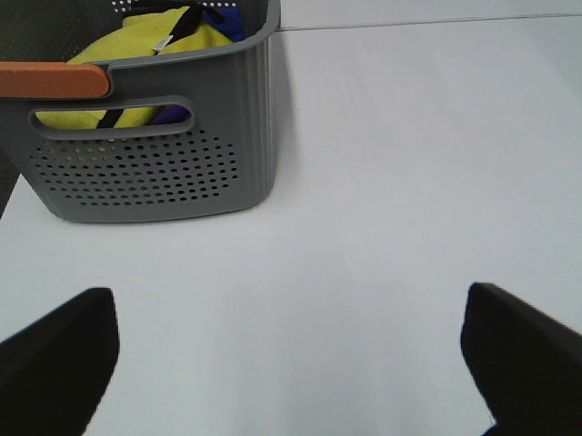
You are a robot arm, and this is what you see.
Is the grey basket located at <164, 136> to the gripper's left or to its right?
left
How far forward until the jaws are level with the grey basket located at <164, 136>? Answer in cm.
23.5
